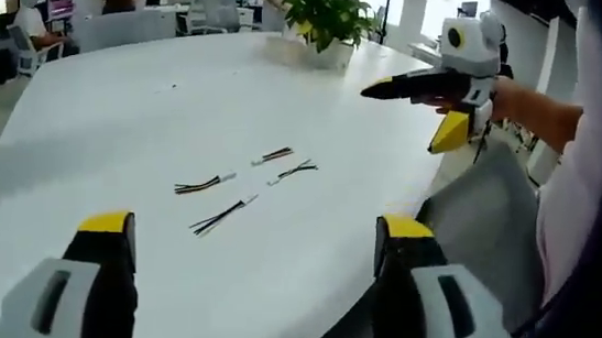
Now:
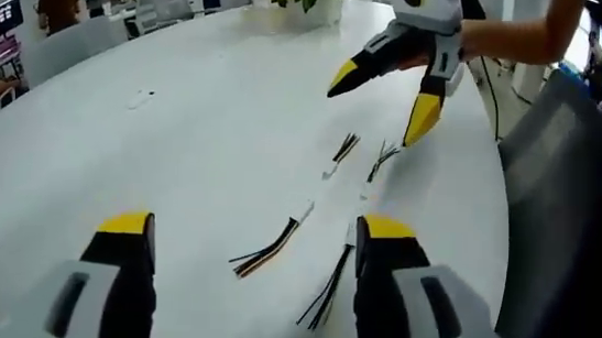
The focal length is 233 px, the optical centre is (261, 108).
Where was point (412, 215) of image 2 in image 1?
[295, 207]
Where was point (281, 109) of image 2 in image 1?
[253, 119]
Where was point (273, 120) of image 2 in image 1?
[243, 124]
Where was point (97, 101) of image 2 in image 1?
[134, 79]
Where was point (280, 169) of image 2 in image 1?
[229, 151]
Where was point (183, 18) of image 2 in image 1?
[229, 28]
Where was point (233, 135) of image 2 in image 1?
[213, 126]
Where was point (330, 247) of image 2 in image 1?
[230, 199]
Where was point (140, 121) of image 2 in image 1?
[160, 101]
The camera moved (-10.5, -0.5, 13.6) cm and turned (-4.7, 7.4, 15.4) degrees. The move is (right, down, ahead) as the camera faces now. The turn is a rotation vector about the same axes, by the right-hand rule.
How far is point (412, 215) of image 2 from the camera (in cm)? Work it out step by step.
In image 1: (295, 207)
Lens distortion: too large to triangulate
Depth by eye ≈ 17.0 cm
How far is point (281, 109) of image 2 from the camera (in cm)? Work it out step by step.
In image 1: (253, 119)
Lens distortion: small
Without the rotation = (253, 119) rotated by (4.7, -7.4, -15.4) degrees = (224, 106)
Disparity in x = 224 - 281 = -57 px
Pixels from centre = 224 - 261 = -37 px
Depth = (focal length · move right - pixels from centre · move ahead) / disparity = (233 · (-10.5) - (-37) · 13.6) / (-57) = (-2446.5 - (-503.2)) / (-57) = -1943.3 / (-57) = 34.1 cm
